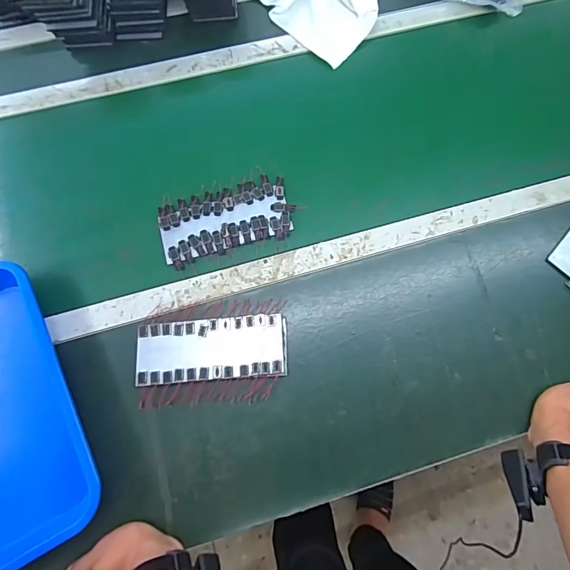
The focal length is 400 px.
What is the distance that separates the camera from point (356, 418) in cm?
57.6

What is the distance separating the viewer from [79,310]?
622 mm

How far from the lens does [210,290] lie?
0.612m

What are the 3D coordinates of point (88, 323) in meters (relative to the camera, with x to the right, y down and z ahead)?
(-0.280, 0.049, 0.619)

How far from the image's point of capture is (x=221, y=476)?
1.896ft

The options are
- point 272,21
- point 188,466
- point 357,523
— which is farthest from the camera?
point 357,523

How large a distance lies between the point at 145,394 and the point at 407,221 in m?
0.454

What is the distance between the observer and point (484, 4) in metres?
0.610

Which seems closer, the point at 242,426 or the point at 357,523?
the point at 242,426

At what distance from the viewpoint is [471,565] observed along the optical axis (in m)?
1.192

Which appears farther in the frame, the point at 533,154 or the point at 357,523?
the point at 357,523

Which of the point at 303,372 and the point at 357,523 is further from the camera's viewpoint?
the point at 357,523

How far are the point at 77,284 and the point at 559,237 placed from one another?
29.37 inches

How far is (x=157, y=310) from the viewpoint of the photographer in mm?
601

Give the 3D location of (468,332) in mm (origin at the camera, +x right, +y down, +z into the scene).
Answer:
(276, 67, 581)

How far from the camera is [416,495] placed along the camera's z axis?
1.238 m

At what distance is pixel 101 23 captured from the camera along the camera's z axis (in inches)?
24.65

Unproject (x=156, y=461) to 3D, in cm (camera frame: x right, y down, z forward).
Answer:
(-16.3, 22.4, 57.7)

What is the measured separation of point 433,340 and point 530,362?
0.143 metres

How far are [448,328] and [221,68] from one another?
575 millimetres

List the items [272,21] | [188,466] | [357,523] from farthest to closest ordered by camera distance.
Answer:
[357,523] > [272,21] > [188,466]

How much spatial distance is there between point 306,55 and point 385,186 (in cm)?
28.5

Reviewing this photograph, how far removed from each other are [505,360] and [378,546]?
0.814 meters
